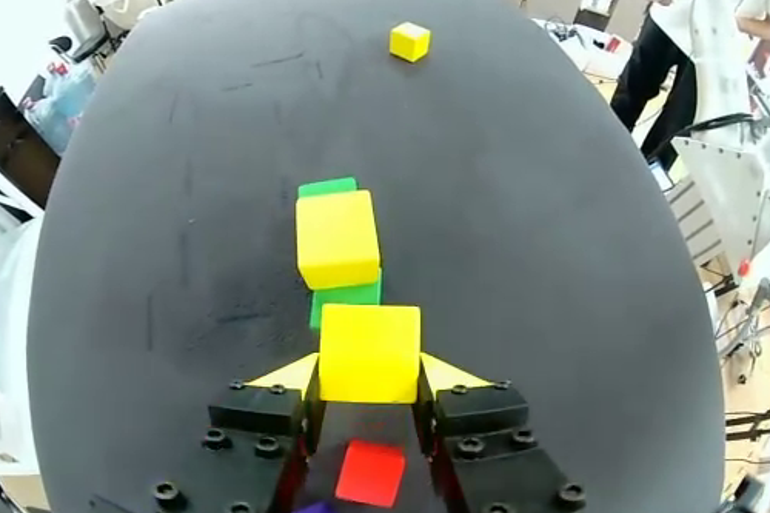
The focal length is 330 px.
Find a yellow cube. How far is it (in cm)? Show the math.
Location: (371, 342)
Edges: (319, 352), (419, 355)
Span in the image = sqrt((419 - 319)**2 + (355 - 352)**2) = 100 px
Actual span ~ 3.3 cm
Depth = focal length * actual span / span in the image = 330 * 3.3 / 100 = 10.9 cm
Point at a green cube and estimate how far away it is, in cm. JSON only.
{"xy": [364, 293], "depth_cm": 14.1}
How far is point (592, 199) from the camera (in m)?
0.237
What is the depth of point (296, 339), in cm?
19.1
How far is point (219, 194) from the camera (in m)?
0.236
